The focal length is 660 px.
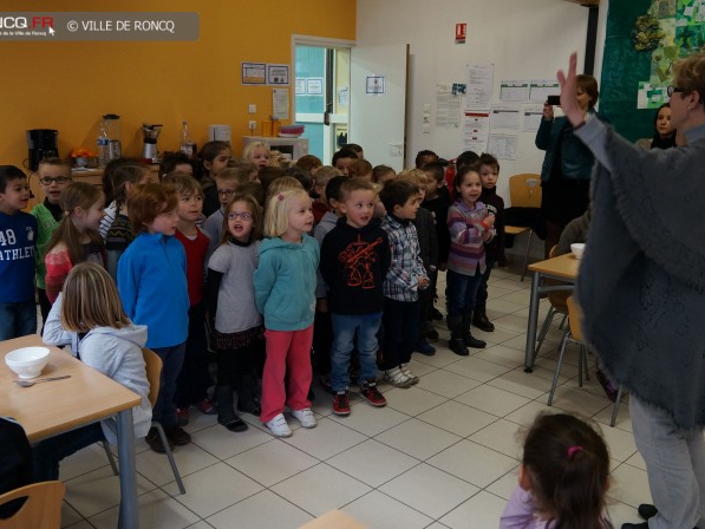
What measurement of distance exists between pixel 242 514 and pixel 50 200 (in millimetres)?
2063

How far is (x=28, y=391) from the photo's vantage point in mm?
2067

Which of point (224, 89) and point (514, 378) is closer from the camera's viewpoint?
point (514, 378)

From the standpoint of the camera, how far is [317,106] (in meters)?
9.19

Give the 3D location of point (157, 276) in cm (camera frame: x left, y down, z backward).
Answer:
(82, 5, -276)

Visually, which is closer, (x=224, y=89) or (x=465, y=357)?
(x=465, y=357)

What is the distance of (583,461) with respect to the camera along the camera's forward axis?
51.3 inches

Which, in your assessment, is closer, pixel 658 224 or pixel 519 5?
pixel 658 224

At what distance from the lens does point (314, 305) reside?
318 centimetres

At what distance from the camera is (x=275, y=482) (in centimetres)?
276

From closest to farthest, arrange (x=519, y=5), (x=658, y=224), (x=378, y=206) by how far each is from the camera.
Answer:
1. (x=658, y=224)
2. (x=378, y=206)
3. (x=519, y=5)

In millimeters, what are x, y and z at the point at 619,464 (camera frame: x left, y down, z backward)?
(-1206, 904, -2976)

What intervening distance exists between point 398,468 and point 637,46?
453 cm

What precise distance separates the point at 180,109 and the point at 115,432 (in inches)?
188

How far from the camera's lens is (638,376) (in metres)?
1.94

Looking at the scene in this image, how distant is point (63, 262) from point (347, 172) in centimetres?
218

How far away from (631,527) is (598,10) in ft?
16.0

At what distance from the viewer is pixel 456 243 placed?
4209 millimetres

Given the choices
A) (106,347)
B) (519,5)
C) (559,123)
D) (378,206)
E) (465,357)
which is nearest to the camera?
(106,347)

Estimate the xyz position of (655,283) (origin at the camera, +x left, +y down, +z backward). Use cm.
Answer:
(-86, 6, -187)

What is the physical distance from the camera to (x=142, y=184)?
3.06m

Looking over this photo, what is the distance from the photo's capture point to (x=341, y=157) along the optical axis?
486 centimetres

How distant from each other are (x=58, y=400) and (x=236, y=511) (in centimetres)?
89
